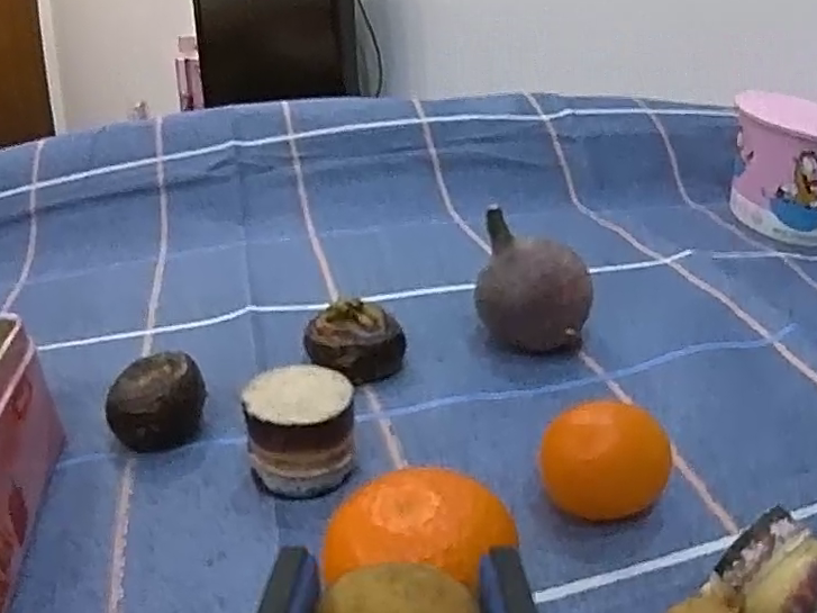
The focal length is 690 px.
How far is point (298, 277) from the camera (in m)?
0.345
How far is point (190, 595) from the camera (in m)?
0.174
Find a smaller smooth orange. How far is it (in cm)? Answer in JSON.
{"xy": [605, 459], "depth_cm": 18.5}
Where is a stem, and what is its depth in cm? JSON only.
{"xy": [499, 232], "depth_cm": 26.8}
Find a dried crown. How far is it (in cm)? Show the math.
Location: (355, 337)
Edges: (313, 318), (402, 361)
Size in pixels = sqrt((402 - 313)^2 + (361 - 318)^2) = 99 px
Actual size: about 3.8 cm
Depth = focal length * actual size / size in pixels = 690 * 3.8 / 99 = 26.5 cm
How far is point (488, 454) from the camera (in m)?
0.224
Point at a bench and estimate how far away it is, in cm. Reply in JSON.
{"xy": [642, 212], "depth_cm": 42.6}
